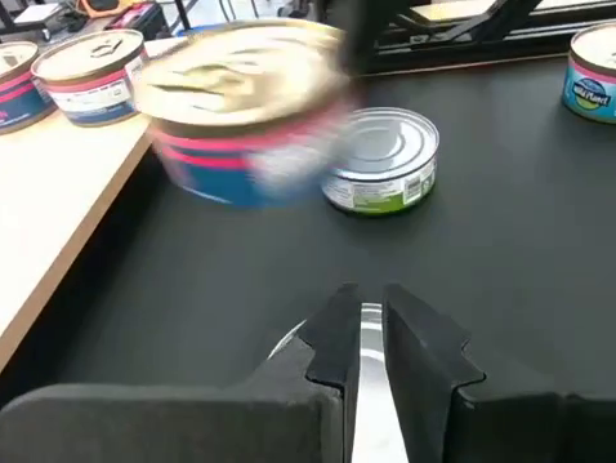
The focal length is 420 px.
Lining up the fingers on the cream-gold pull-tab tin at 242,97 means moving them two inches to the left and two inches up.
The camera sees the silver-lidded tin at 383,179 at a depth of ten inches.
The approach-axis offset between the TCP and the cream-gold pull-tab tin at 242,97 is two inches.
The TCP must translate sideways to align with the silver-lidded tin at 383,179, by one inch to the right.
